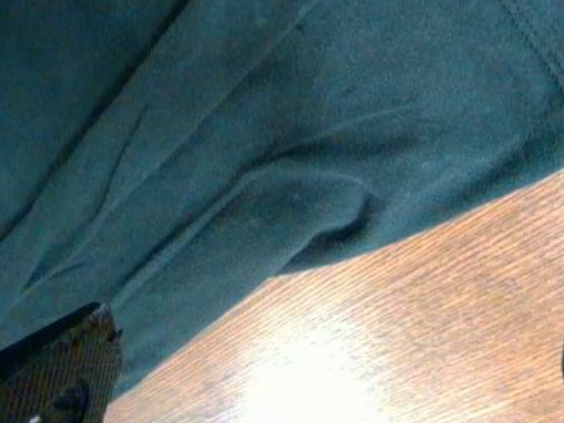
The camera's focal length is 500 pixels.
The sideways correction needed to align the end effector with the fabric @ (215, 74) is 6 centimetres left.
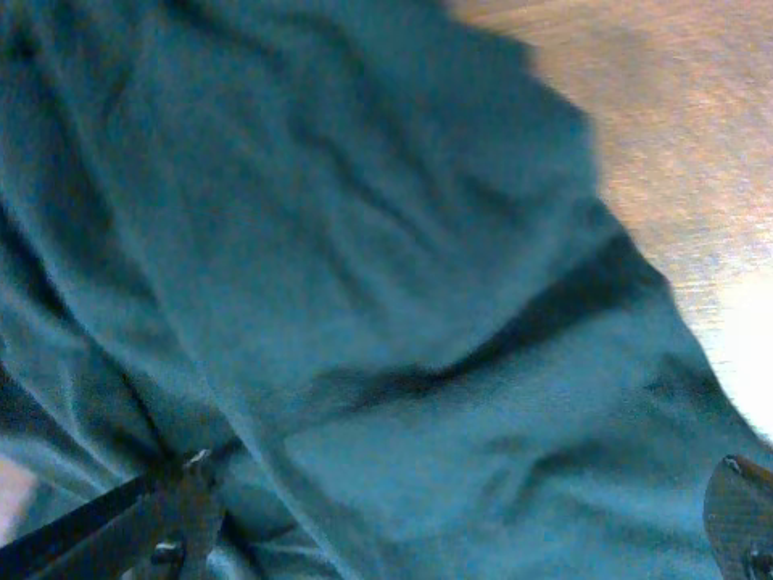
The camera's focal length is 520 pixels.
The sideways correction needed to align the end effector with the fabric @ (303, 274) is 6 centimetres left.
